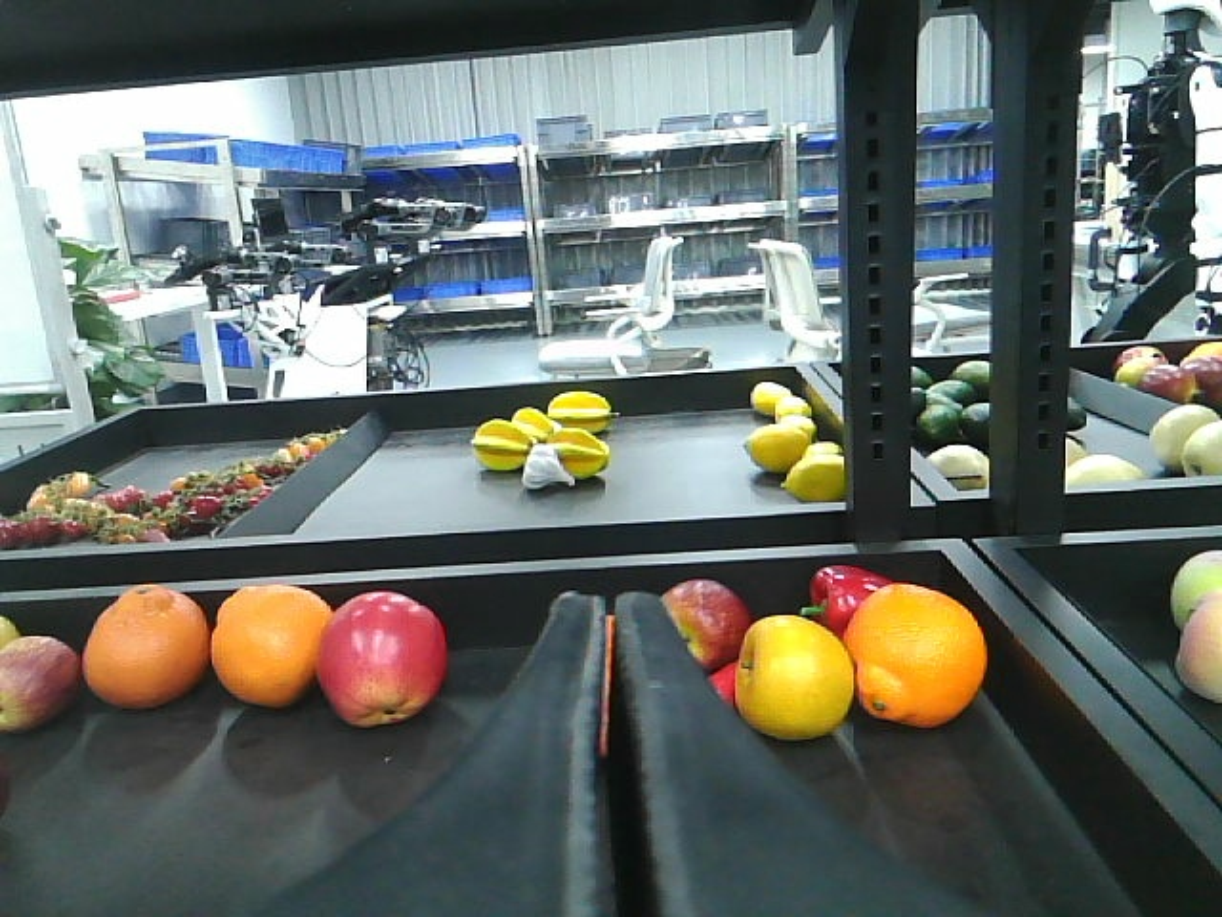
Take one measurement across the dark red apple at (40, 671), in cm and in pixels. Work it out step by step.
Physical span ≈ 6.7 cm
Edges: (40, 637), (40, 725)
Span in pixels = 725 − 637 = 88 px
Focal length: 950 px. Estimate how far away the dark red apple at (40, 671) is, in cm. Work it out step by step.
Depth = focal length × physical span ÷ span in pixels = 950 × 6.7 ÷ 88 = 72.3 cm
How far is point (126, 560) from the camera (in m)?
0.93
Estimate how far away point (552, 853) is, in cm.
6.5
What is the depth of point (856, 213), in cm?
75.6
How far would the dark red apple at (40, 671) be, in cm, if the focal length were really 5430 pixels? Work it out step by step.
Depth = focal length × physical span ÷ span in pixels = 5430 × 6.7 ÷ 88 = 413.4 cm
